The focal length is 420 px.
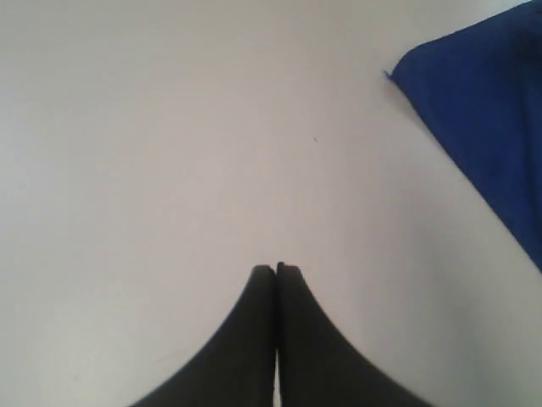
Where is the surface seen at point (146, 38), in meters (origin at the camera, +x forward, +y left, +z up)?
(0.460, 0.134, 0.160)

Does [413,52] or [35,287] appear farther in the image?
[413,52]

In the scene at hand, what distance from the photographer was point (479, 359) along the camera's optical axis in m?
0.33

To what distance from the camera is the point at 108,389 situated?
306mm

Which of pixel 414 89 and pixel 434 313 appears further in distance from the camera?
pixel 414 89

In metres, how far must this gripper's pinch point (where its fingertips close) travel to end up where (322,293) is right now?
0.24

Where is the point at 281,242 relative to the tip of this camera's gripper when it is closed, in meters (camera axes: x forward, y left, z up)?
(0.244, -0.009, -0.018)

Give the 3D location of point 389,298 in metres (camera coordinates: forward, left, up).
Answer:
(0.346, -0.099, -0.094)

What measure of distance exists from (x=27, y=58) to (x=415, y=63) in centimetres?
40.8

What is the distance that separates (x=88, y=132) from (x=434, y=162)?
33.6cm

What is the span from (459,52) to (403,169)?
0.16 metres

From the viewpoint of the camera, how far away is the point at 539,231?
14.62 inches

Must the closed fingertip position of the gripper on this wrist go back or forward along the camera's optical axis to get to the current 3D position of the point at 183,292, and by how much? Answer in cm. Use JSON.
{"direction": "forward", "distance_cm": 22.0}

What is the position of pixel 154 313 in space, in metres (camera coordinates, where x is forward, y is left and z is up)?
(0.332, 0.091, -0.102)

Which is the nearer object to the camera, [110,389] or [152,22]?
[110,389]

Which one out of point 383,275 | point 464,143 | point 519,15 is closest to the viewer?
point 383,275

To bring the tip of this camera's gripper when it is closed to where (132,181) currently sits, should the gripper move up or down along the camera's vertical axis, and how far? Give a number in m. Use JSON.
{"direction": "up", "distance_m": 0.034}

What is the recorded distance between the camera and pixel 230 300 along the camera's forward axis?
1.111 feet

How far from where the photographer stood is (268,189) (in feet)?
1.27

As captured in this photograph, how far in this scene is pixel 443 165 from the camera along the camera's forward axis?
40.7 cm

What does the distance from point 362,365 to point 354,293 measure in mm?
287

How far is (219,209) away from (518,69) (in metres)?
0.35

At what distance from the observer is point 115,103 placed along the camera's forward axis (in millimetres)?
421

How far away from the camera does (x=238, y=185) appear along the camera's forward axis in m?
0.39

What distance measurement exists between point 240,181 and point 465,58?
284 millimetres

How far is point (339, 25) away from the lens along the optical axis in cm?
48.3

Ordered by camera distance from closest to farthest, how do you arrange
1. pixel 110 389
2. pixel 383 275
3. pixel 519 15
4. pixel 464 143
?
1. pixel 110 389
2. pixel 383 275
3. pixel 464 143
4. pixel 519 15
